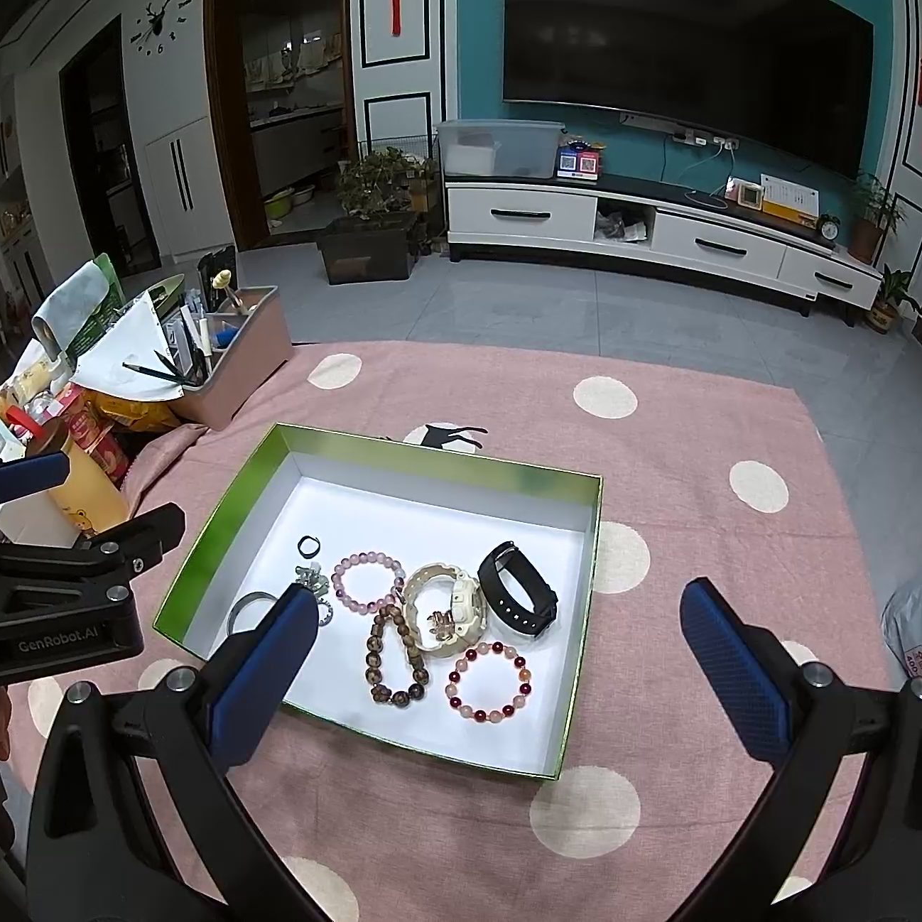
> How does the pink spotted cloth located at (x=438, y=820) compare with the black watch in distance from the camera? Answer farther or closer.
closer
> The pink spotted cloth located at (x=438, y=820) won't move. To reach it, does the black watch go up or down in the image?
down
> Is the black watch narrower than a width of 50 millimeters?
No.
